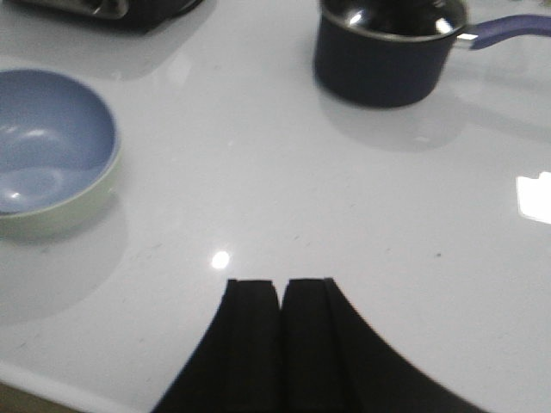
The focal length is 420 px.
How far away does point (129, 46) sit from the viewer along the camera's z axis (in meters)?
0.57

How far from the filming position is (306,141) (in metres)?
0.47

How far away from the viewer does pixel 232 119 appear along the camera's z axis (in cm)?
48.3

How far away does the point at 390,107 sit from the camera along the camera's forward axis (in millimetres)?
515

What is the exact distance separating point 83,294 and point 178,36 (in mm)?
404

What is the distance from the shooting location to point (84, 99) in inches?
15.15

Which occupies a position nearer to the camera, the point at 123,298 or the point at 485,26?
the point at 123,298

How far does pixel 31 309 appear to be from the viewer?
31.6cm

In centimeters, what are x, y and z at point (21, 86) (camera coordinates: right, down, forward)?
(-22.2, -9.7, 37.7)

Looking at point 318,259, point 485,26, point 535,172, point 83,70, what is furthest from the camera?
point 83,70

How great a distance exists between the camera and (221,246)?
364 millimetres

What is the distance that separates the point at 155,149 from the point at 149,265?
142mm

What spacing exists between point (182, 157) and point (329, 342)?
0.37m

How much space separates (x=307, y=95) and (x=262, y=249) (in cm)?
23.9

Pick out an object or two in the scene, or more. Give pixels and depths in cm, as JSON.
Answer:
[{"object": "green bowl", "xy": [72, 210], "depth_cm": 32.7}, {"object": "saucepan", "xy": [387, 51], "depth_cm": 45.3}, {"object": "blue bowl", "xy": [48, 143], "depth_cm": 40.2}]

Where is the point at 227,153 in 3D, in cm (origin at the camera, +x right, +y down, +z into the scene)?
(-4.7, -4.5, 44.3)

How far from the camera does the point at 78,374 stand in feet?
0.94

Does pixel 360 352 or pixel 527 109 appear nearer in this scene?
pixel 360 352
